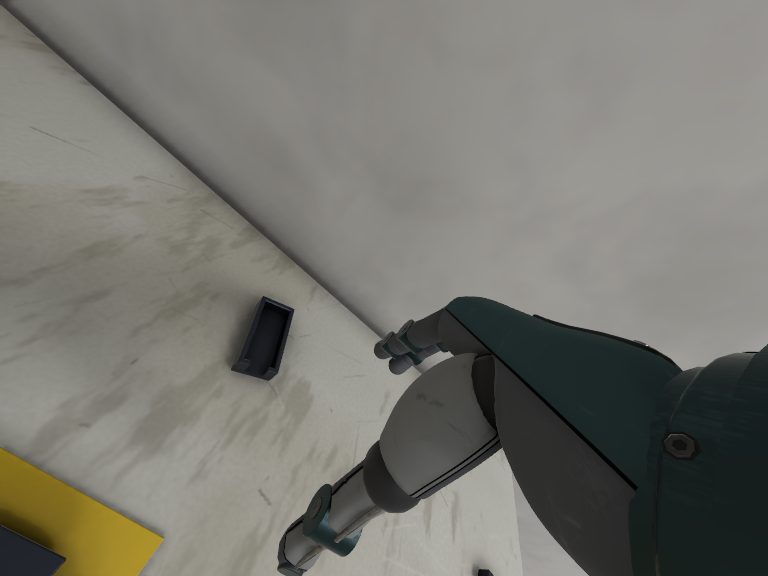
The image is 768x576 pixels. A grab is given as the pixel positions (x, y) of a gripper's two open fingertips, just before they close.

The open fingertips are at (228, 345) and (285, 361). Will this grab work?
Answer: Yes

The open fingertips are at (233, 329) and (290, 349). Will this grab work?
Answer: Yes

